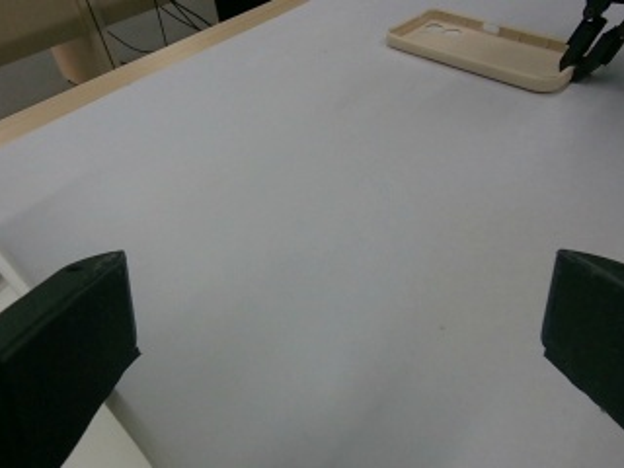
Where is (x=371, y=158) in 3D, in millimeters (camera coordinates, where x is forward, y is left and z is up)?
(295, -41, 52)

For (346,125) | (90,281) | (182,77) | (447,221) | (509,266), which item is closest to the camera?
(90,281)

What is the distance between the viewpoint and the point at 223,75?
40.2 centimetres

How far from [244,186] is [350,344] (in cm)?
13.5

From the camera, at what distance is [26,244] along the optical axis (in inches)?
10.05

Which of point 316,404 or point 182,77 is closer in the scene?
point 316,404

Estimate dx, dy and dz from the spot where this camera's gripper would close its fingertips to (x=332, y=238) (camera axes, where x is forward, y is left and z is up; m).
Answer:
(0.130, -0.004, 0.005)

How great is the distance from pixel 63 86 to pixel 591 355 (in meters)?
2.355

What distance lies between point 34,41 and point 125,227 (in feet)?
5.083

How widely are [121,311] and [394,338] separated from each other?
5.56 inches

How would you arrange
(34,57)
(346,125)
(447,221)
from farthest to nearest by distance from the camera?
1. (34,57)
2. (346,125)
3. (447,221)

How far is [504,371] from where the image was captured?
7.18 inches

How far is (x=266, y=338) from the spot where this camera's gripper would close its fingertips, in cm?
10.1

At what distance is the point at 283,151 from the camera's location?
0.308 meters

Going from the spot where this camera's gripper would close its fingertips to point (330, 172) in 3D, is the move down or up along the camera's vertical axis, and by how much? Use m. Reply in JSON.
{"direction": "up", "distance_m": 0.049}

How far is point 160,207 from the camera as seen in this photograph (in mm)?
272

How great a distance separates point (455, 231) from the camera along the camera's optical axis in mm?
242

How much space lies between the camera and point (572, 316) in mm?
85

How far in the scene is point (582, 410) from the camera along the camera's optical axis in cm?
16.9

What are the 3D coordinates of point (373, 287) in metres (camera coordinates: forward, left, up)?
(0.218, -0.031, -0.027)

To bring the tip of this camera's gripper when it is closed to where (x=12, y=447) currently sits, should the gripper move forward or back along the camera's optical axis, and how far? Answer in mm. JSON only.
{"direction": "back", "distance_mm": 58}

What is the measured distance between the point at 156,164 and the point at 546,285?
261 millimetres

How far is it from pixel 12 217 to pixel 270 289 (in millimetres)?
188

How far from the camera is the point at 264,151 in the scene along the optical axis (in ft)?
1.016

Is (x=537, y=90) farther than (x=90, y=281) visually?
Yes

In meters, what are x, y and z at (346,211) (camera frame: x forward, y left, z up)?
(0.259, -0.021, 0.014)

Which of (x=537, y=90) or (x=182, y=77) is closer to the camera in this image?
(x=537, y=90)
